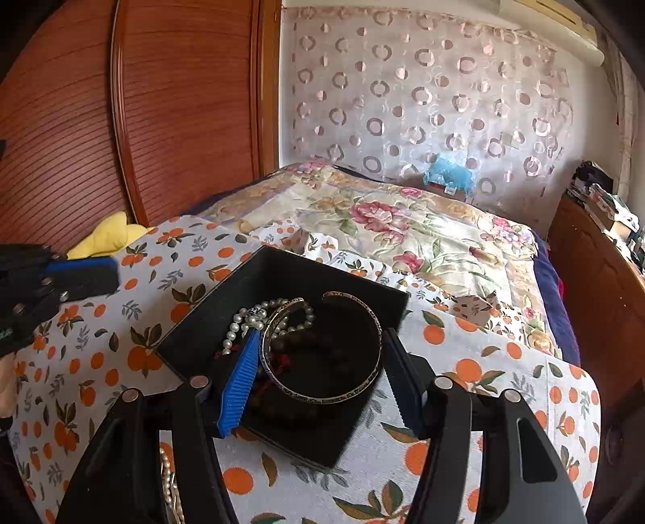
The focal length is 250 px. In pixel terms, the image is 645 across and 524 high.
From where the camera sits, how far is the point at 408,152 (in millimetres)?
1659

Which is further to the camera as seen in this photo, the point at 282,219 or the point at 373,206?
the point at 373,206

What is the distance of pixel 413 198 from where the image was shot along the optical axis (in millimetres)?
1117

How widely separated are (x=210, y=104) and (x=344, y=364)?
3.596ft

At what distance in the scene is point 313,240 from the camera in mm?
674

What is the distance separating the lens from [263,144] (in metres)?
1.179

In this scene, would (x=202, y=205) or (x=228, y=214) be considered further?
(x=202, y=205)

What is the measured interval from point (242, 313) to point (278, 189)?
961 millimetres

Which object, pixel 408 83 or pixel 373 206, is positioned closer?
pixel 373 206

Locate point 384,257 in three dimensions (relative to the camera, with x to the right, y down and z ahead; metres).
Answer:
(0.195, -0.045, 0.751)

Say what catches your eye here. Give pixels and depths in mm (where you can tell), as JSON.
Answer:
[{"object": "silver cuff bangle", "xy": [322, 399]}, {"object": "orange-print cloth", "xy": [517, 373], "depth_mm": 165}, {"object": "pearl necklace", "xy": [242, 322]}, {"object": "black open box", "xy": [226, 298], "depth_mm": 180}, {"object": "wooden wardrobe", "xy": [121, 121]}]

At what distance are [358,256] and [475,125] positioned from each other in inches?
60.40

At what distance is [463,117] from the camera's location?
1.304 meters

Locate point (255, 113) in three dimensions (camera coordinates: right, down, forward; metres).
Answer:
(-0.327, -0.790, 1.019)

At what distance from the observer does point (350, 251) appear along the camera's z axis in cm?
77.0

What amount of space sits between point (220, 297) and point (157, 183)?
33.27 inches

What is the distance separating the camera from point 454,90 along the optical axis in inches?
47.49

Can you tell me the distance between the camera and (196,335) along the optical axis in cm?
15.8
